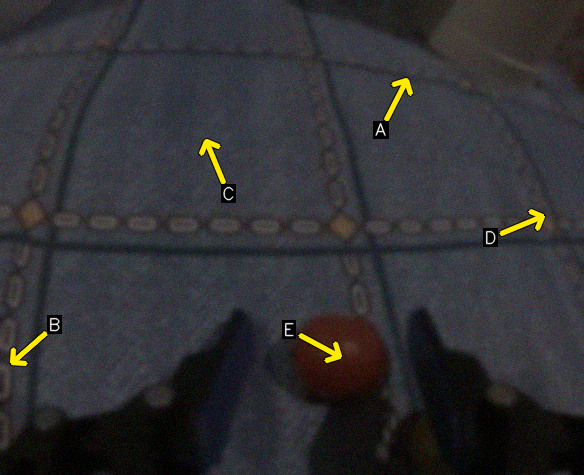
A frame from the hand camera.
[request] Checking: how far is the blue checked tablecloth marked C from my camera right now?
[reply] Judging by eye, the blue checked tablecloth marked C is 0.170 m from the camera.
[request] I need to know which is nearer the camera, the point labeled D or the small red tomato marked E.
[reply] Of the point labeled D and the small red tomato marked E, nearest the camera position is the small red tomato marked E.
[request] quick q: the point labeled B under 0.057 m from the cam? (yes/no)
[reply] no
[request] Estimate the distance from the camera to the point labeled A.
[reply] In this image, the depth of the point labeled A is roughly 0.237 m.
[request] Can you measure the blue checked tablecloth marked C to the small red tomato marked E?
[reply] The 3D distance between the blue checked tablecloth marked C and the small red tomato marked E comes to 0.111 m.
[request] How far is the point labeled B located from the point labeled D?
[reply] A straight line from the point labeled B to the point labeled D would be 0.255 m long.
